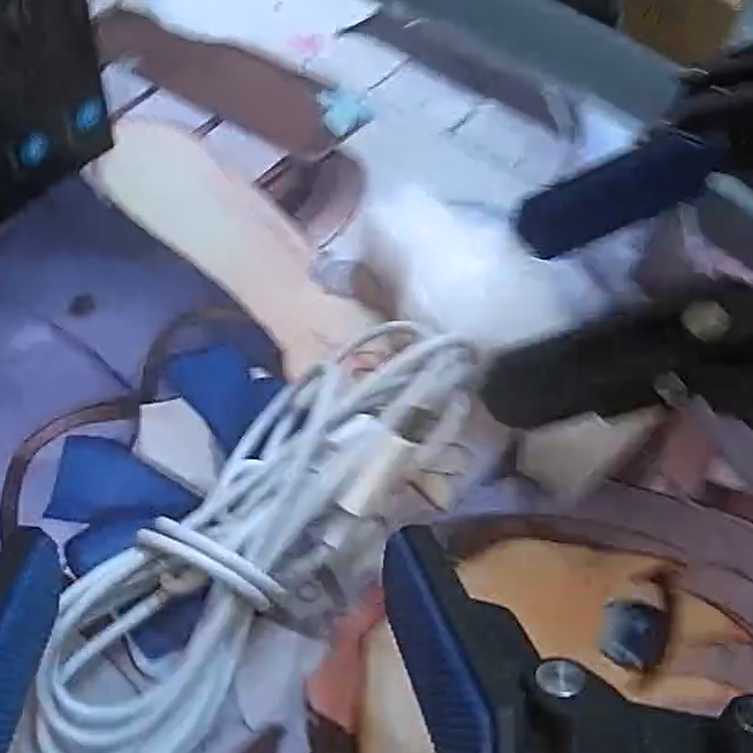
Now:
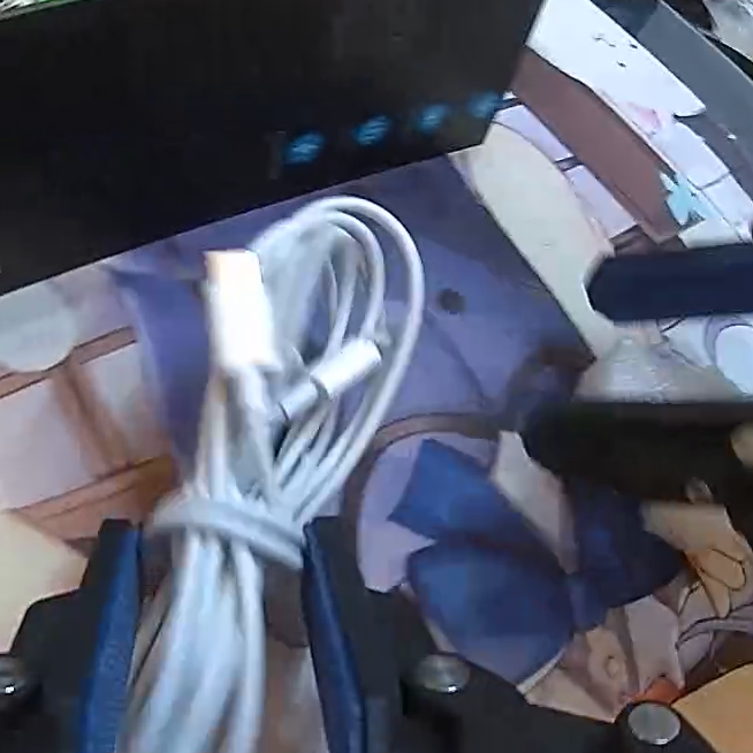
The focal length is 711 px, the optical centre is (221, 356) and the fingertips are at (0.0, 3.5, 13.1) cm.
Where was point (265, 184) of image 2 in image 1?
out of view
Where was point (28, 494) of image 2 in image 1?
out of view
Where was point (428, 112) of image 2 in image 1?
[28, 146]
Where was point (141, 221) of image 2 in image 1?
out of view
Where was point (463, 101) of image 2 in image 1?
[59, 123]
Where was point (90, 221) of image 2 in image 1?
out of view
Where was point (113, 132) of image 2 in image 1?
out of view
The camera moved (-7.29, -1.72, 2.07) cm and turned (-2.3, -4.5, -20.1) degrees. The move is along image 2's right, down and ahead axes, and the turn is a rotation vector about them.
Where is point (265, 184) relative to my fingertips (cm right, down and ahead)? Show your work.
Same point in image 1: out of view, so can't triangulate
Depth by eye ~ 17.5 cm
Right of the camera = (x - centre x) * depth / focal length = (265 - 221) * 17.5 / 711 = 1.1 cm
Down from the camera = (y - centre y) * depth / focal length = (184 - 356) * 17.5 / 711 = -4.2 cm
From the fingertips = (right, down, depth) - fingertips = (1.1, -4.2, 17.5) - (0.0, 3.5, 13.1) = (1.1, -7.7, 4.4) cm
Is that point where the fingertips would close? no
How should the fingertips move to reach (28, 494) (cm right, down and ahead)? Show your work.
Same point in image 1: out of view, so can't triangulate
Depth by eye ~ 13.8 cm
Right of the camera ~ -3.9 cm
Down from the camera ~ 2.8 cm
From the fingertips = (right, down, depth) - fingertips = (-3.9, 2.8, 13.8) - (0.0, 3.5, 13.1) = (-3.9, -0.7, 0.7) cm
Is that point where the fingertips would close? maybe
